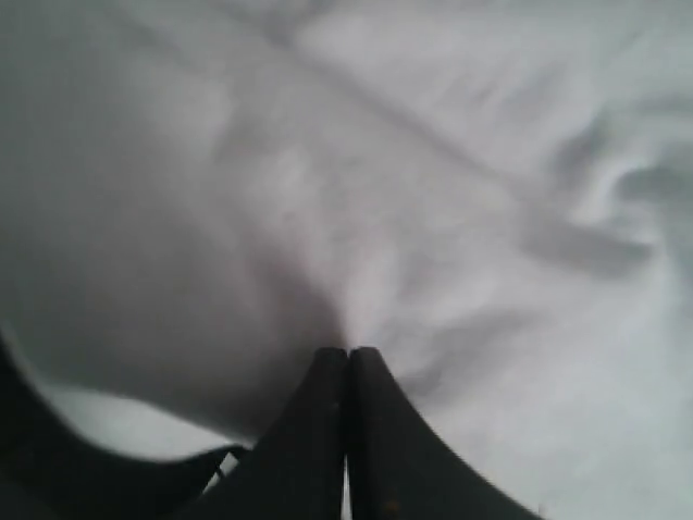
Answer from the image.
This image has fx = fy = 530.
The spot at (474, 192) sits one hundred thirty-nine millimetres from the camera.
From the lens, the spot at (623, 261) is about one hundred forty-six millimetres away.
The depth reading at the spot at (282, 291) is one hundred thirty-one millimetres.
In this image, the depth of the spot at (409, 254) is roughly one hundred thirty-eight millimetres.
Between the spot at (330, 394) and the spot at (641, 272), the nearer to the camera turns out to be the spot at (330, 394).
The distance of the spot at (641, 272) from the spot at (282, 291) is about ninety-six millimetres.
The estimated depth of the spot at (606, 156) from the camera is one hundred forty millimetres.
